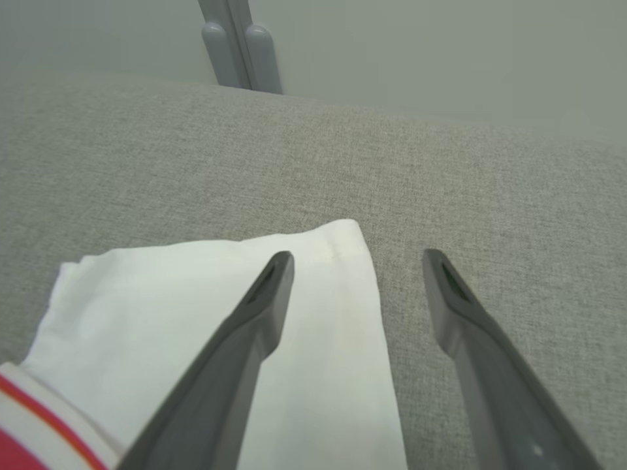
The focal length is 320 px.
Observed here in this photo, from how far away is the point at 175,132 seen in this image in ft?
0.637

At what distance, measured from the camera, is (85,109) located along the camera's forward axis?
20.9cm

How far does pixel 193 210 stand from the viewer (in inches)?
6.33

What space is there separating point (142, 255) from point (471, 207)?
6.15 inches

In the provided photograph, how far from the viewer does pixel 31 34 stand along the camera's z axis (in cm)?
56.8

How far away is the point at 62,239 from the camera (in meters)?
0.154

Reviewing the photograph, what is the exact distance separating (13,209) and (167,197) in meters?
0.075

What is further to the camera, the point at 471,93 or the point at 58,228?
the point at 471,93

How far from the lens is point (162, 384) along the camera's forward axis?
12.1 cm

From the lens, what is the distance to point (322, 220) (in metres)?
0.155

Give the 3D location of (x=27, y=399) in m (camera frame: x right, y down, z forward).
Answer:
(-0.103, 0.059, 0.120)

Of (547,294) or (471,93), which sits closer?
(547,294)

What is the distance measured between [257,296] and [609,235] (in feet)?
0.576

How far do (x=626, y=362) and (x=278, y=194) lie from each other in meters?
0.169

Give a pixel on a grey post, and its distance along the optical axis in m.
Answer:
[239,46], 0.508 m

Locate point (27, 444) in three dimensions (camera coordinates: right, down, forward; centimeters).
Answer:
(-9.8, 7.2, 11.3)

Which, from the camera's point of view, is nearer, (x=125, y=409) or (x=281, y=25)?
(x=125, y=409)

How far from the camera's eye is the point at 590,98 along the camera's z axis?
1.433 ft
